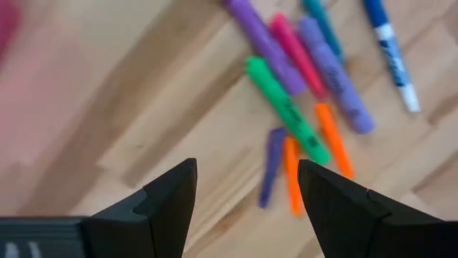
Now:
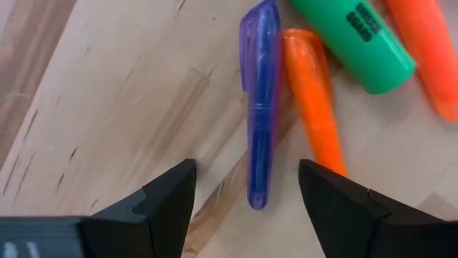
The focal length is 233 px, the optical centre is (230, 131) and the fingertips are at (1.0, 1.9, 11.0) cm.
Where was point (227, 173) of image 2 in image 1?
[248, 192]
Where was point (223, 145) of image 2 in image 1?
[249, 180]
